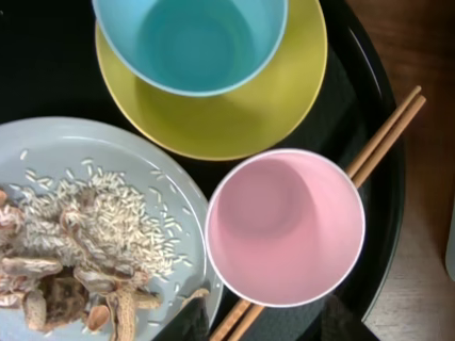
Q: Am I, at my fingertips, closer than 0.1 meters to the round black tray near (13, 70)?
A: No
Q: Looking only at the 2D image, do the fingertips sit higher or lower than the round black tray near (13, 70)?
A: Lower
